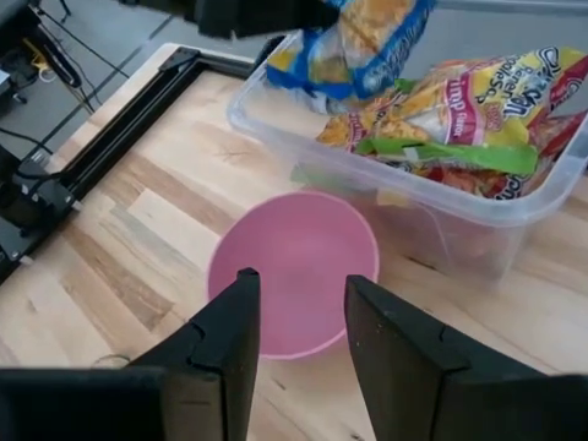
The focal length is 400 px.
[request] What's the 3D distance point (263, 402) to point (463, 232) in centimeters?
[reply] That's roughly 22.0 cm.
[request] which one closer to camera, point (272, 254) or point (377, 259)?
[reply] Should be point (377, 259).
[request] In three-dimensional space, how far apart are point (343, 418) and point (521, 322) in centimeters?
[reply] Around 15.8 cm.
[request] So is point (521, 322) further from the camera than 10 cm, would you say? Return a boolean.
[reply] true
